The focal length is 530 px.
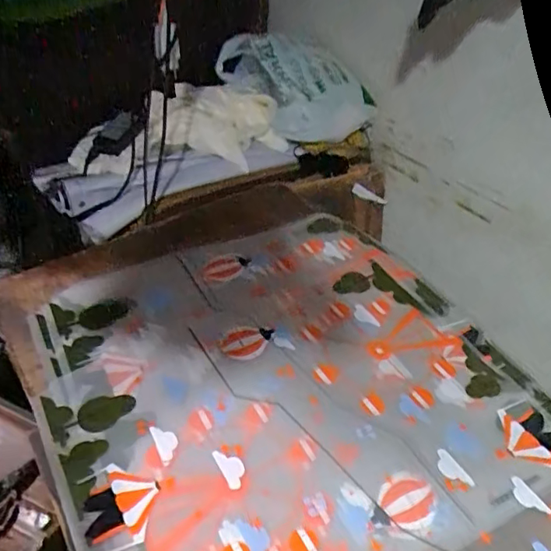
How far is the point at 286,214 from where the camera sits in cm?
113.9

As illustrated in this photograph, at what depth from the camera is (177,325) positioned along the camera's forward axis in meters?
0.801

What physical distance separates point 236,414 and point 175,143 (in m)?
0.677

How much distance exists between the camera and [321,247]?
0.978 metres

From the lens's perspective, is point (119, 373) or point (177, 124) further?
point (177, 124)

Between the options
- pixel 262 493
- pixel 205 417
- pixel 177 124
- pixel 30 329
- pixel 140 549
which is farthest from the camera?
pixel 177 124

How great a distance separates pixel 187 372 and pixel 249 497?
0.201 metres

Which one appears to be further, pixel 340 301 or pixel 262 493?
pixel 340 301

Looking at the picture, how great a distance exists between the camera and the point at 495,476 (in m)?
0.648

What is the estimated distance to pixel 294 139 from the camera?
1260 millimetres

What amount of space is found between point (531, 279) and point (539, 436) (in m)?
0.446

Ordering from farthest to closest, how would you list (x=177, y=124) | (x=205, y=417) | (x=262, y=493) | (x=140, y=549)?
(x=177, y=124) > (x=205, y=417) > (x=262, y=493) > (x=140, y=549)

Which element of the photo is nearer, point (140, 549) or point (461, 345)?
point (140, 549)

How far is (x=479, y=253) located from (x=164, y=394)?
77.0 cm

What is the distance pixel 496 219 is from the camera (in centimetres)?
113.4

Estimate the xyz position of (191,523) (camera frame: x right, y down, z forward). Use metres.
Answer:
(-0.093, 0.273, 0.583)

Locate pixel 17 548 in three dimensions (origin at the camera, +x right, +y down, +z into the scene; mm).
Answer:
(-352, 372, 723)

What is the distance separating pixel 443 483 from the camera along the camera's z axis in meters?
0.632

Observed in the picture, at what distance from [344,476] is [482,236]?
0.716 metres

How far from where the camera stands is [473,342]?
82.1 centimetres

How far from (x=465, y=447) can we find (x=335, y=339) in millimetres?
233

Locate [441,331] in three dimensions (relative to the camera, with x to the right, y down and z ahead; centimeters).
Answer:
(26.1, 8.9, 83.2)

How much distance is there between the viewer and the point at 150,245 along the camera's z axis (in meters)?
1.022
